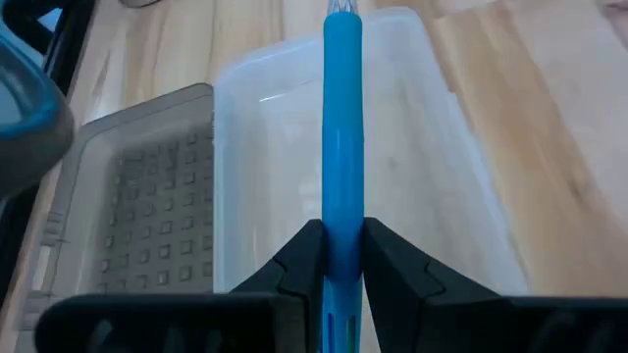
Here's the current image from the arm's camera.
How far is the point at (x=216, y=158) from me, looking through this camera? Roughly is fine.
About 18 cm.

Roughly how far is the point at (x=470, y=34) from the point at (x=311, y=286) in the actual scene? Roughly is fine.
About 21 cm.

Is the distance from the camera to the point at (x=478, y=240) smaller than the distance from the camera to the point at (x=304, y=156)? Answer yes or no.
Yes.

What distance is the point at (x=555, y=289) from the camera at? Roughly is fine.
About 14 cm.

